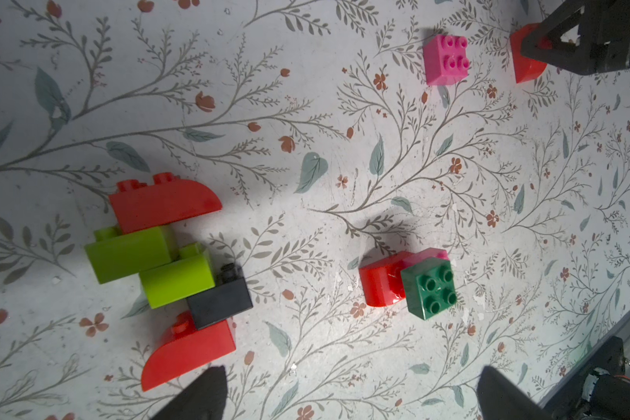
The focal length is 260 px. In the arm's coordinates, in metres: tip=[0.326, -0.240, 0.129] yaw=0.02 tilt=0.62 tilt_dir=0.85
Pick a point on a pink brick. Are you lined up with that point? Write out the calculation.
Pink brick: pixel (446, 62)
Going straight down, the gripper lands at: (285, 299)
Error right in the image ~ 0.133 m
Error up in the image ~ 0.183 m
Image right, in the arm's axes = (cos(yaw), sin(yaw)) = (cos(0.02), sin(0.02)) = (1.000, 0.020)
Image up, in the arm's axes = (-sin(yaw), cos(yaw)) = (-0.020, 1.000)
Move = error right * image right + error up * image up = 0.133 * (1.000, 0.020) + 0.183 * (-0.020, 1.000) = (0.129, 0.186) m
Goal = tip + move = (0.326, -0.240) + (0.129, 0.186) = (0.455, -0.054) m
Distance to move = sqrt(0.129**2 + 0.186**2) = 0.226 m
Lined up (within 0.02 m)? 0.226 >= 0.02, so no
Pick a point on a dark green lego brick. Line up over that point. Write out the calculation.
Dark green lego brick: pixel (425, 278)
Going straight down, the gripper lands at: (285, 299)
Error right in the image ~ 0.082 m
Error up in the image ~ 0.018 m
Image right, in the arm's axes = (cos(yaw), sin(yaw)) = (cos(0.02), sin(0.02)) = (1.000, 0.020)
Image up, in the arm's axes = (-sin(yaw), cos(yaw)) = (-0.020, 1.000)
Move = error right * image right + error up * image up = 0.082 * (1.000, 0.020) + 0.018 * (-0.020, 1.000) = (0.082, 0.020) m
Goal = tip + move = (0.326, -0.240) + (0.082, 0.020) = (0.408, -0.220) m
Distance to move = sqrt(0.082**2 + 0.020**2) = 0.084 m
Lined up to begin with (within 0.02 m)? 0.084 >= 0.02, so no
